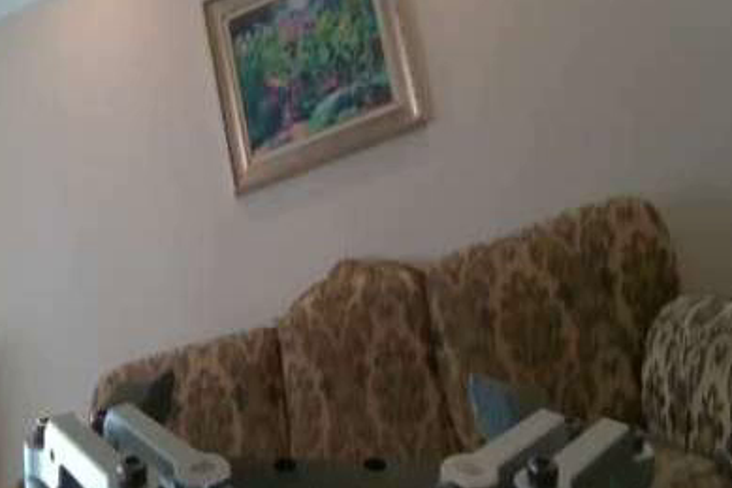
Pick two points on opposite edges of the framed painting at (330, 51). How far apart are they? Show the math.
Physical size: about 80.5 cm
Edges: (218, 93), (409, 22)
Size in the image = sqrt((409 - 218)^2 + (93 - 22)^2) = 204 px
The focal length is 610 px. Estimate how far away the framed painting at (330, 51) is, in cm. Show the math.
Distance from the camera = focal length * physical size / size in the image = 610 * 80.5 / 204 = 240.7 cm
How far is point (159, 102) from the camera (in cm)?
264.3
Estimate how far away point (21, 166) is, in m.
2.77
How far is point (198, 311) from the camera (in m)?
2.49
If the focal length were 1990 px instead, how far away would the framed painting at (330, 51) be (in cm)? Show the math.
Distance from the camera = focal length * physical size / size in the image = 1990 * 80.5 / 204 = 785.3 cm
